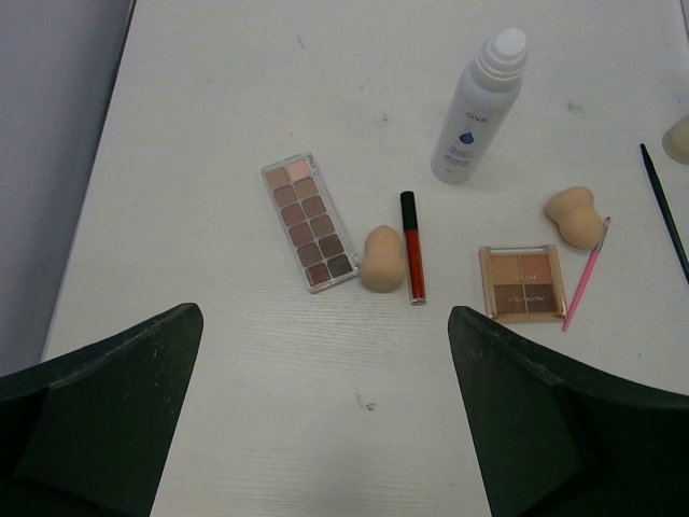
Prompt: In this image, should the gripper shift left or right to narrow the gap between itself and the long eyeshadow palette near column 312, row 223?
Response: left

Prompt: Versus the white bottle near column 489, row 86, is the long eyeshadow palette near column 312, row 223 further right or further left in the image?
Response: left

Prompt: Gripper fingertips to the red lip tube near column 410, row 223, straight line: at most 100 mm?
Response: No

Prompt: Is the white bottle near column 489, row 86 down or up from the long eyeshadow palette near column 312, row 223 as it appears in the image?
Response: up

